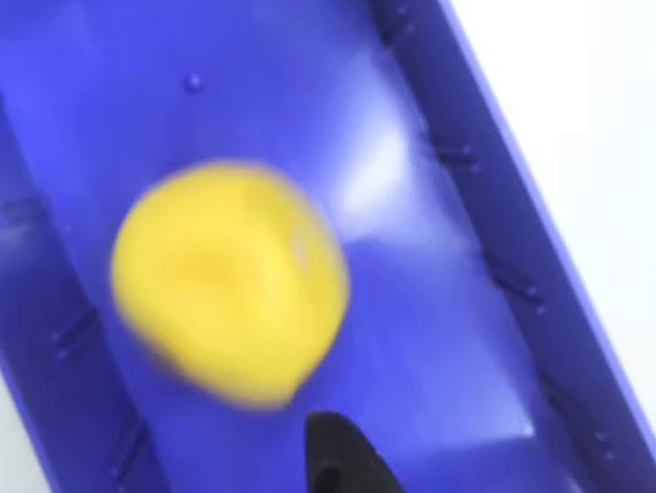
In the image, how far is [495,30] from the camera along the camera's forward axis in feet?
0.837

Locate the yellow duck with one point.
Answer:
[228,280]

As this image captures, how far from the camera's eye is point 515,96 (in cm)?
25.4

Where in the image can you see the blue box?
[436, 80]

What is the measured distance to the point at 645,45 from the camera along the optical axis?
0.858 ft

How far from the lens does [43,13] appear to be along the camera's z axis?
0.223 m

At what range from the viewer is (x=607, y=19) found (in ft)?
0.855
